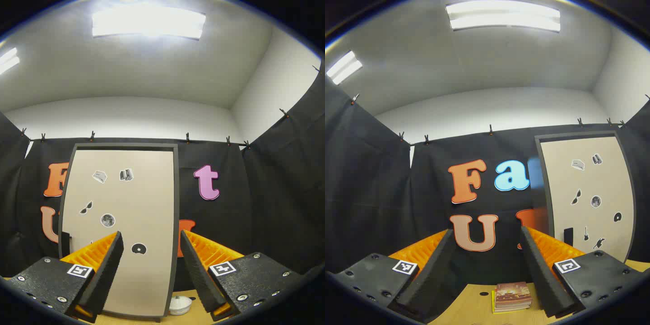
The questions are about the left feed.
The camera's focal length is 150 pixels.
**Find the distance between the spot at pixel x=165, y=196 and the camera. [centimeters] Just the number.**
43.9

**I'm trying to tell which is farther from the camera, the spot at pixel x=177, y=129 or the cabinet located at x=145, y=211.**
spot at pixel x=177, y=129

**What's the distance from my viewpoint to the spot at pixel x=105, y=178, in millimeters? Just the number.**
451

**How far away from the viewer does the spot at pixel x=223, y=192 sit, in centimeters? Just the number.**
86.3

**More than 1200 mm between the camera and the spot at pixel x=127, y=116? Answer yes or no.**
Yes.

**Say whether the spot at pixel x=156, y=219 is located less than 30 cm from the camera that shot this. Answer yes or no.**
No.

